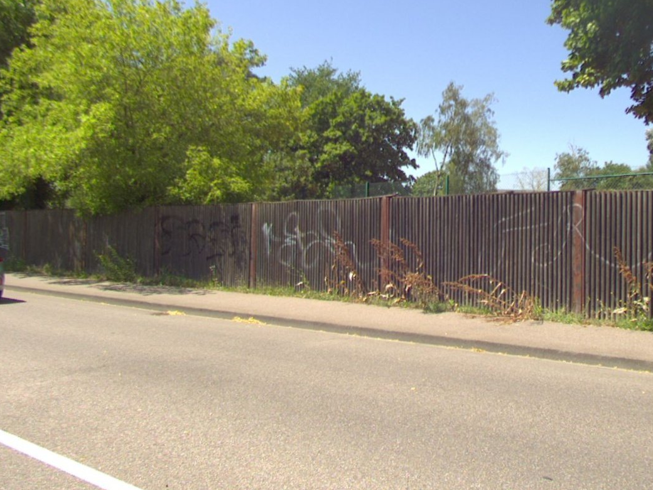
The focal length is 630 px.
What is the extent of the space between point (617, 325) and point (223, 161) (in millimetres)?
11166

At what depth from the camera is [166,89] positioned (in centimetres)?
1748

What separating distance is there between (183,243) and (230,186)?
225 cm

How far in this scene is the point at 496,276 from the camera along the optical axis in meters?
10.7

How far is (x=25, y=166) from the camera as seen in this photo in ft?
58.4

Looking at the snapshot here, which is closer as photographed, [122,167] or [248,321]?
[248,321]

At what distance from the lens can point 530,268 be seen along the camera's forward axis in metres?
10.2

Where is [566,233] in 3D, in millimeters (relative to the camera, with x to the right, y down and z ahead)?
(3883, -179, 9760)

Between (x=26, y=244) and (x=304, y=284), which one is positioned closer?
(x=304, y=284)

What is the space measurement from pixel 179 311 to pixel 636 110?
40.9ft

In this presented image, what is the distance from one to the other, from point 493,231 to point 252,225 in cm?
638

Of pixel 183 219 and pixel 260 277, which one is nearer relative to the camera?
pixel 260 277

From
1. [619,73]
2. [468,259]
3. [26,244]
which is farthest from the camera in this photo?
[26,244]

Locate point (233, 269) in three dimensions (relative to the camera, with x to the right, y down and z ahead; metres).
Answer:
(-2.20, 0.55, 15.70)

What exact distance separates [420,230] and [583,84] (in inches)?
290

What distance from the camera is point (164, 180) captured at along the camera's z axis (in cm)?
1694

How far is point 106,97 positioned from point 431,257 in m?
10.7

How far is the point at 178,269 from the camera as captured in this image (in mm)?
17203

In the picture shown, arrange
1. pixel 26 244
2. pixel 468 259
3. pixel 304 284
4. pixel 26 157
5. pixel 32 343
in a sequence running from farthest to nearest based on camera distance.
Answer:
1. pixel 26 244
2. pixel 26 157
3. pixel 304 284
4. pixel 468 259
5. pixel 32 343

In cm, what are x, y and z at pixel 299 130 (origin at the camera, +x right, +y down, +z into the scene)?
(-89, -378, 2145)

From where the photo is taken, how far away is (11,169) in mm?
17548

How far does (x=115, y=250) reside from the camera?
63.2 feet

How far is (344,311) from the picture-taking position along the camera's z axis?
1142 cm
